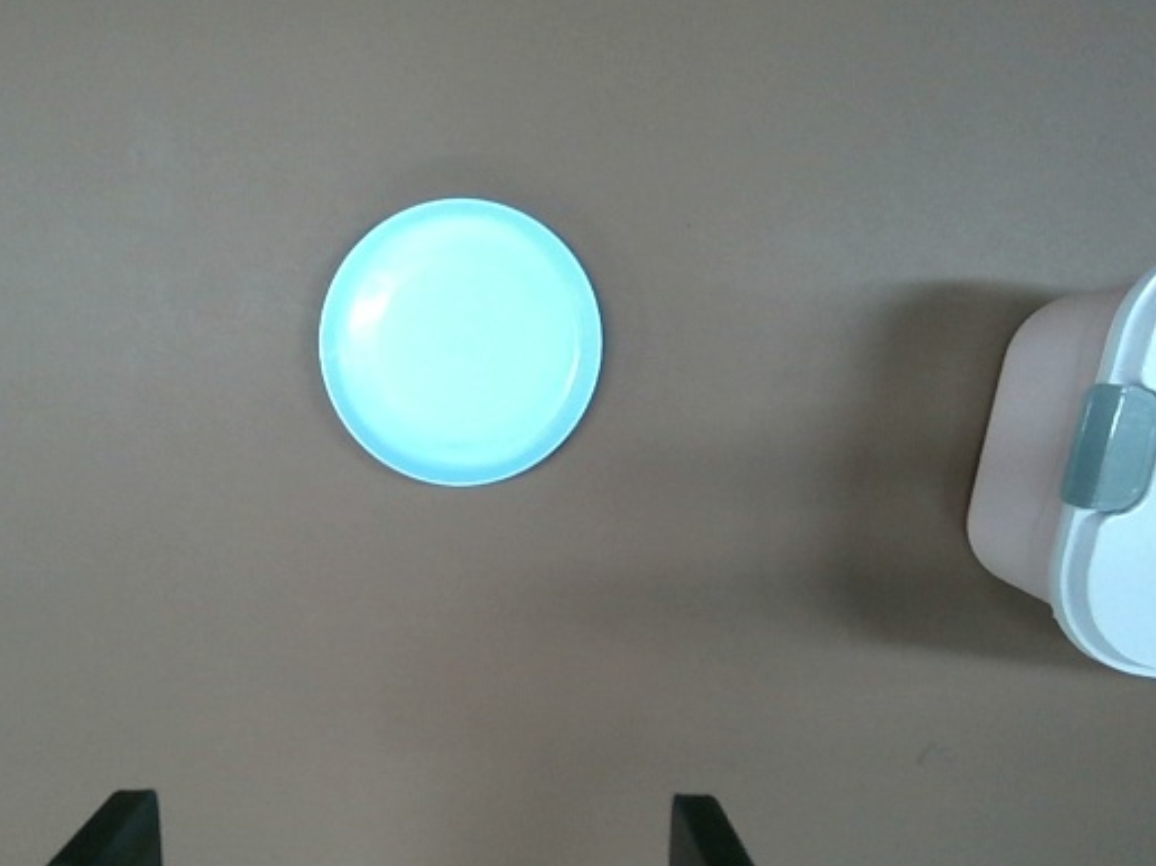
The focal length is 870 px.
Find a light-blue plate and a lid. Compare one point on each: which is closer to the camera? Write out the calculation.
Light-blue plate: pixel (458, 333), depth ~ 58.1 cm
Lid: pixel (1114, 563), depth ~ 45.4 cm
Depths: 45.4 < 58.1
Answer: lid
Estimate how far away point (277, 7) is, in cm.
55.0
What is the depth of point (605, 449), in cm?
59.9
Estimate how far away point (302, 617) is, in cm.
62.0
